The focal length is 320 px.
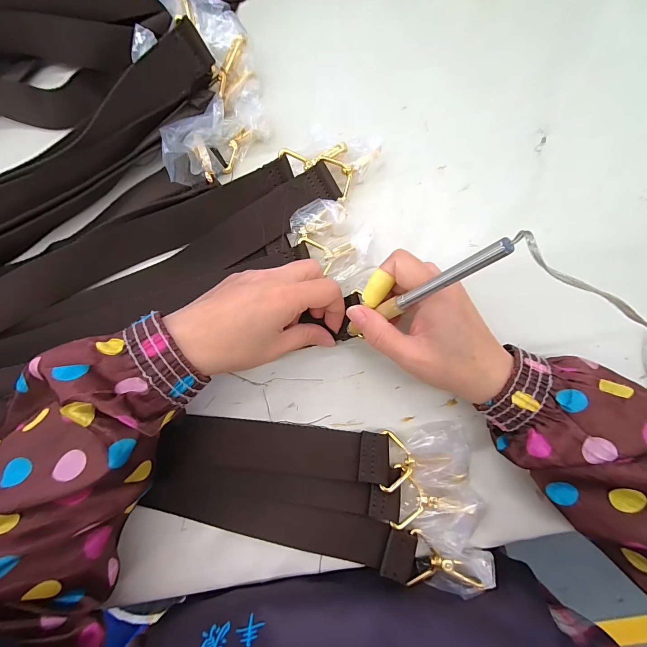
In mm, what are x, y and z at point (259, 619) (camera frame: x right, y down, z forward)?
(-42, 192, 208)

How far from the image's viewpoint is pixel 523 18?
13.30 inches

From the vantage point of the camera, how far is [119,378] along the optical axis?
0.596 ft

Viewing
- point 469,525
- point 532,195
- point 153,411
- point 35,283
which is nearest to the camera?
point 153,411

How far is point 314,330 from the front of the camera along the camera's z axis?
0.827ft

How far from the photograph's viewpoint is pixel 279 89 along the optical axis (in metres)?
0.320

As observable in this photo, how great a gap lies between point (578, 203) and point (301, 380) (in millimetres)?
295

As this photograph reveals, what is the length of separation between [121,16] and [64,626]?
493 mm

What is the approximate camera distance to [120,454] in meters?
0.177

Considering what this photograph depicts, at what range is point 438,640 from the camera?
19.2 centimetres

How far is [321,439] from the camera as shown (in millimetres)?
253

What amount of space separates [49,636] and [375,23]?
0.579 m

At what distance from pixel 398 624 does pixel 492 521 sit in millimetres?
97

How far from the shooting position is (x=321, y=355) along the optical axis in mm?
274

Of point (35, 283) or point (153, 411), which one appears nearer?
point (153, 411)

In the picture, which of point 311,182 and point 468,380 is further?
point 311,182

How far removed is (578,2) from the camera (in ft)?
1.130

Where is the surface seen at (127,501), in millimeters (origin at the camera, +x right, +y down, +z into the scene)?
(-125, 114, 204)

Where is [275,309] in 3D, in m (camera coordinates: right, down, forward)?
(-0.032, -0.009, 0.211)

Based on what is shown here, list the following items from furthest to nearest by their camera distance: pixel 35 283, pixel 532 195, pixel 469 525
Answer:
1. pixel 532 195
2. pixel 35 283
3. pixel 469 525

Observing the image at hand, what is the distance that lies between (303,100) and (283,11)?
118 mm

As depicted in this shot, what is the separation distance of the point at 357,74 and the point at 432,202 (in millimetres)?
165
